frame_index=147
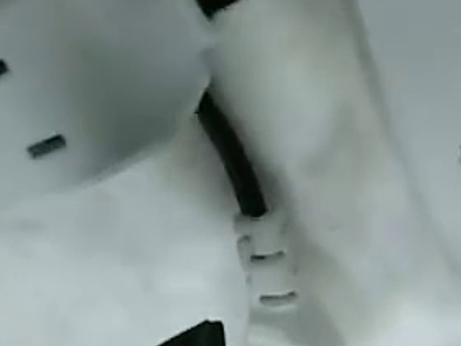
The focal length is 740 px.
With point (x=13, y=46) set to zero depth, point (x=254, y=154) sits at 2.3 cm.
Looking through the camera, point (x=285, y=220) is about 12.9 cm away.
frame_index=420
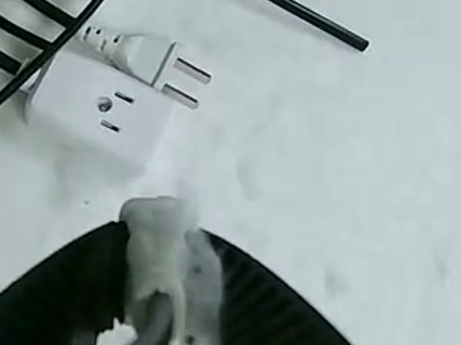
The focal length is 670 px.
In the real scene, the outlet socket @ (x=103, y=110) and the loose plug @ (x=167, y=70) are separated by 3.1 cm, point to point.
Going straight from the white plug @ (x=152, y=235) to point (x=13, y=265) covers 11.9 cm.
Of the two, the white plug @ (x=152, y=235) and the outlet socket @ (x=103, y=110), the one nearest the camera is the white plug.
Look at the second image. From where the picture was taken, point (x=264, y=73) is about 27.7 cm away.
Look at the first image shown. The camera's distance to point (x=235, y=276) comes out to 13.6 cm.
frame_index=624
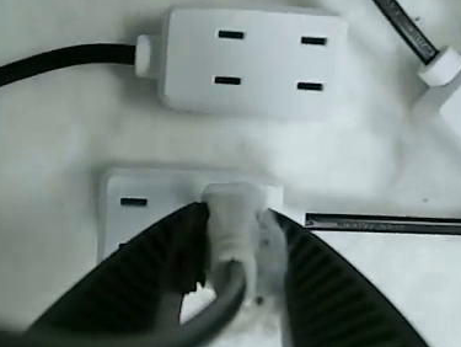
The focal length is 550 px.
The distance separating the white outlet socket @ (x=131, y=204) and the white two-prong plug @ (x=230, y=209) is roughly 4.4 cm.
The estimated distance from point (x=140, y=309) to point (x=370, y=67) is 10.1 cm.
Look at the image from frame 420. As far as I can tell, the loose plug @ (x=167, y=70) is 25.1 cm from the camera.
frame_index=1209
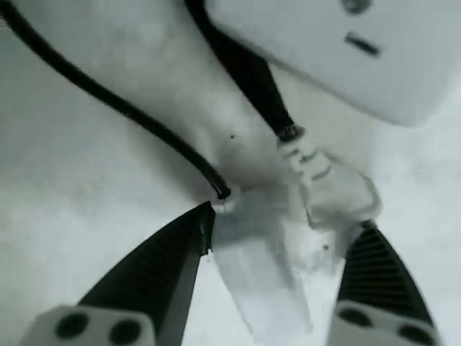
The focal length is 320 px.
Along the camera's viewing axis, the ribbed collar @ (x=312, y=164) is 9.5 cm out.
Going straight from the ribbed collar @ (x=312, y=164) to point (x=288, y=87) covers 2.3 cm.
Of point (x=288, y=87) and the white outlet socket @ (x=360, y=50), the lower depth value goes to the white outlet socket @ (x=360, y=50).
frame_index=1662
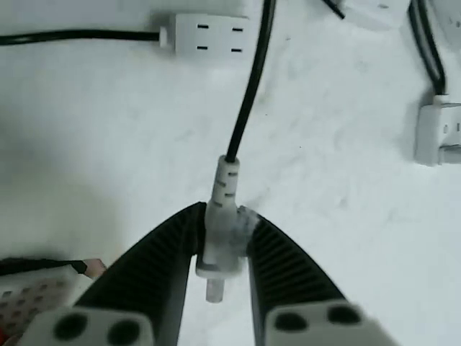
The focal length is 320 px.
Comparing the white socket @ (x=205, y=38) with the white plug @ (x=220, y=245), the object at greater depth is the white socket.
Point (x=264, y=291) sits 9.2 cm from the camera.
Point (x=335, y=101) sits 24.9 cm from the camera.
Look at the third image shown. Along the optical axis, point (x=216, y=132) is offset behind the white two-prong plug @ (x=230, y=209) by 3.5 cm.
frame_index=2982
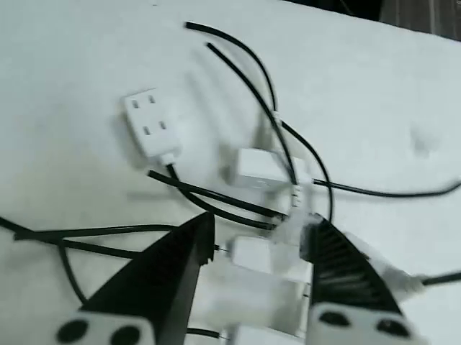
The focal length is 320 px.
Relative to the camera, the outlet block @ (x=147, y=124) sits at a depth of 22.1 cm.
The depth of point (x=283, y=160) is 21.4 cm.
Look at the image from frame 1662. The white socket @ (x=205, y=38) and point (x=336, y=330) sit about 18.0 cm from each other.
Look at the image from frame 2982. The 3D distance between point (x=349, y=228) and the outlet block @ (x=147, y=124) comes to 15.9 cm.
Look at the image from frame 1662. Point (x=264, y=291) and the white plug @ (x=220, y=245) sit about 3.3 cm from each other.
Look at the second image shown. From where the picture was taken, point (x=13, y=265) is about 22.9 cm away.
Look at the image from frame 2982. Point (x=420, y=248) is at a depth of 23.4 cm.
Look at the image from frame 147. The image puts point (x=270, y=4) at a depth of 11.2 cm.
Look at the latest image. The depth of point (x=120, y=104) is 24.3 cm.
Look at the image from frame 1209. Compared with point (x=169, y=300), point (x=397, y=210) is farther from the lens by 2.6 cm.
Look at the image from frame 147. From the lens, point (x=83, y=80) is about 10.2 cm away.
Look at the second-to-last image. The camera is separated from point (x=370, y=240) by 28.6 cm.
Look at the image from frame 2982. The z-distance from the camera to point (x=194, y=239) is 11.6 cm.
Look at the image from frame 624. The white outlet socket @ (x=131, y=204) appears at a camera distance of 16.2 cm.
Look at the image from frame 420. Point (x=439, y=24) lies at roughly 31.2 cm from the camera.
